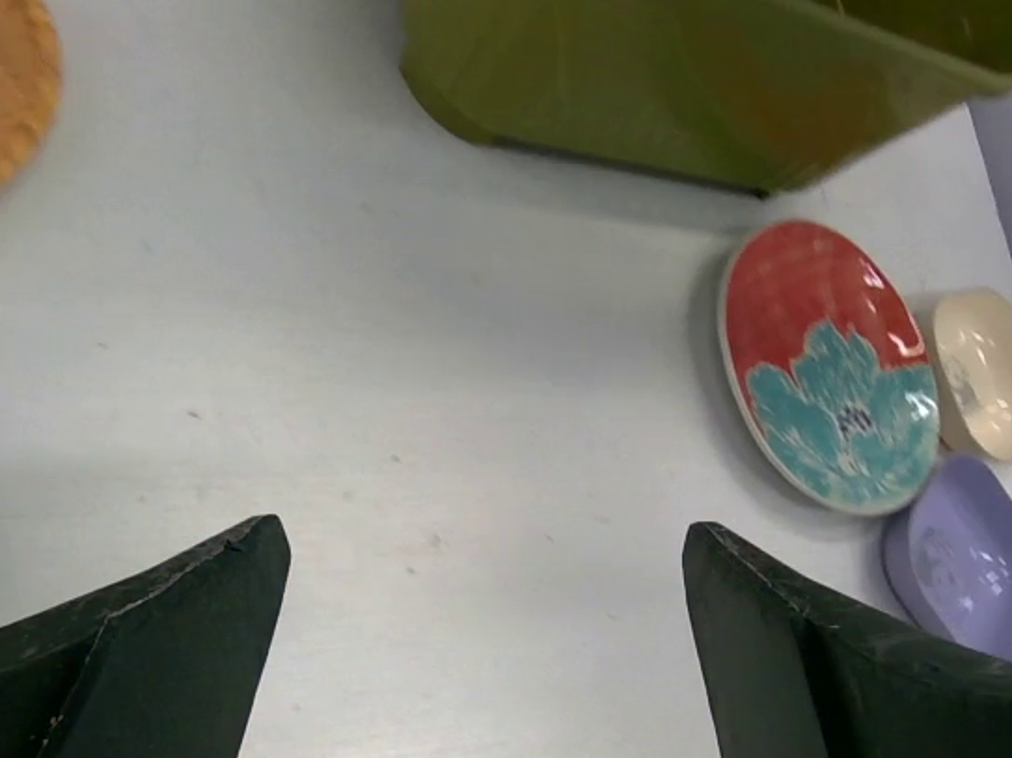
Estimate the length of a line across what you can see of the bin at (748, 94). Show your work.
Actual size ~ 32.2 cm
Edge pixels: (416, 95), (973, 95)
Apparent size = 973 - 416 = 557 px
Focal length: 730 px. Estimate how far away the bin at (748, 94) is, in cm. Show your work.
Depth = focal length * actual size / apparent size = 730 * 32.2 / 557 = 42.2 cm
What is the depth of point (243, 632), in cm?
12.8
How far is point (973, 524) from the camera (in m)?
0.56
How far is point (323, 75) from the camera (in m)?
0.40
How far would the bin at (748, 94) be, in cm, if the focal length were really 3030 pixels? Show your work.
Depth = focal length * actual size / apparent size = 3030 * 32.2 / 557 = 175.2 cm
